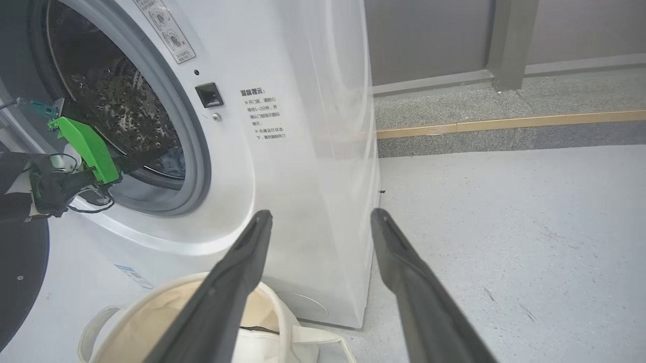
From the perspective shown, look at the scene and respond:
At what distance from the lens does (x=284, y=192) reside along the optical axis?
0.27m

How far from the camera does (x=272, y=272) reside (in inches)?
15.45

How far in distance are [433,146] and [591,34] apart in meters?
0.64

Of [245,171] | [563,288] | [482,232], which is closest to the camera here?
[245,171]

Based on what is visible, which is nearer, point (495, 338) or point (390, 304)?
point (495, 338)

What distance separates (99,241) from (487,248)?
0.87 m

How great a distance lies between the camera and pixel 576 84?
2.755 ft

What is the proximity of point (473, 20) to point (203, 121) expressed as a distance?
105.0 cm

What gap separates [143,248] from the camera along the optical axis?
0.47m

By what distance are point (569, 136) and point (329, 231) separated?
922 mm

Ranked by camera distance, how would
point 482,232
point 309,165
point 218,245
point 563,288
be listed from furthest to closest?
point 482,232 > point 563,288 > point 218,245 > point 309,165

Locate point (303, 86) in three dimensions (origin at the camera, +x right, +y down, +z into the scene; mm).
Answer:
(-15, -79, 209)

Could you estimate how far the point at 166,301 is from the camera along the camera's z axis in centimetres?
42.8

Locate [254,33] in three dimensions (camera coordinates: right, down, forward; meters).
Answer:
(-0.049, -0.108, 0.180)

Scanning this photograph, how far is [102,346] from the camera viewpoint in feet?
1.16

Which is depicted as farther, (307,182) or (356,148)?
(356,148)

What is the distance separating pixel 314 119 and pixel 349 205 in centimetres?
17.1

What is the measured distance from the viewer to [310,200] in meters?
0.27

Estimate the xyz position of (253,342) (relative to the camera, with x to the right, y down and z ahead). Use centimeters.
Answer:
(-12.3, 29.5, 44.5)

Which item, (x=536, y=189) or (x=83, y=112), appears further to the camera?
(x=536, y=189)

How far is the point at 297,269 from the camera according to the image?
1.207 feet

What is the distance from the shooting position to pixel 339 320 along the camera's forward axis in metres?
0.44

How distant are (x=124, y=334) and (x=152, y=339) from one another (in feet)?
0.14
